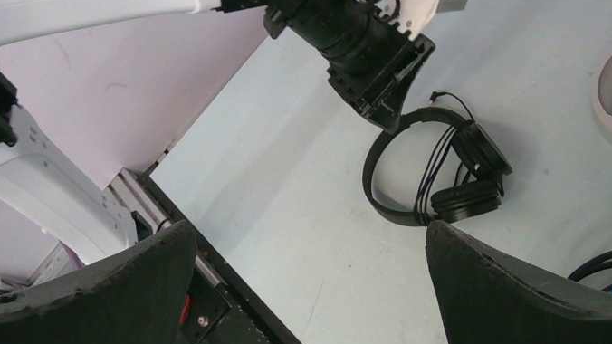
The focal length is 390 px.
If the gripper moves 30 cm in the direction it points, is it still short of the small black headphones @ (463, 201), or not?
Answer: no
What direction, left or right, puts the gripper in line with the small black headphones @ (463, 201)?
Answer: right
